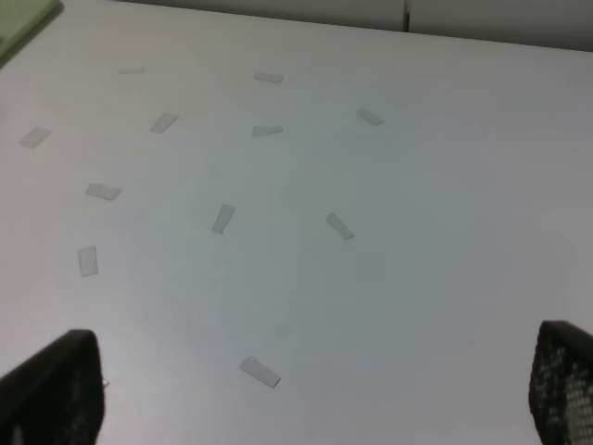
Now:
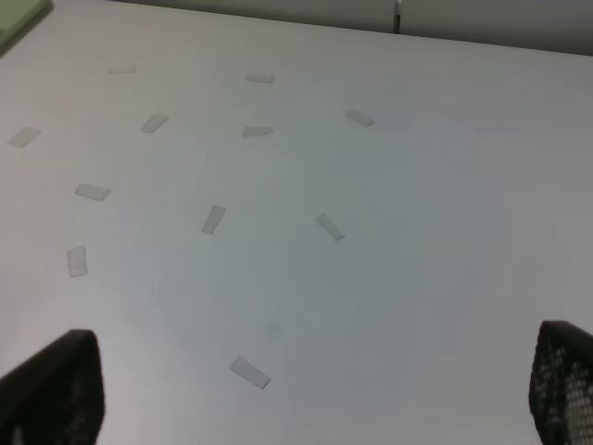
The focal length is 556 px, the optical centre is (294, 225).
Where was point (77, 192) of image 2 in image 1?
[87, 192]
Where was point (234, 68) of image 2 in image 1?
[243, 67]
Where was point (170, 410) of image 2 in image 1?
[179, 409]
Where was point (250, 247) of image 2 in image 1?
[259, 247]
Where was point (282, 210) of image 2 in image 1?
[291, 210]
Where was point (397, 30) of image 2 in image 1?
[406, 28]
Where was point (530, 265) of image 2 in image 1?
[542, 264]
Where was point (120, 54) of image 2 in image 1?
[130, 54]
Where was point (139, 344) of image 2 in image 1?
[149, 343]
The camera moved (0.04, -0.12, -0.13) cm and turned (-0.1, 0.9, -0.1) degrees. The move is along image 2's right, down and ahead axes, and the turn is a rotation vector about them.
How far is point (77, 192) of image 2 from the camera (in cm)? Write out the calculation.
In image 1: (87, 192)
Lens distortion: small
Without the rotation = (87, 192) rotated by (0.1, -0.9, 0.1) degrees = (77, 190)
Parallax in y = 190 - 192 = -2 px, too small to triangulate
Depth by eye ≈ 53.7 cm
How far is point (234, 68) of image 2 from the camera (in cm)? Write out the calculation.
In image 1: (243, 67)
Lens distortion: small
Without the rotation = (243, 67) rotated by (0.1, -0.9, 0.1) degrees = (234, 66)
Parallax in y = 66 - 68 = -2 px, too small to triangulate
Depth by eye ≈ 65.9 cm
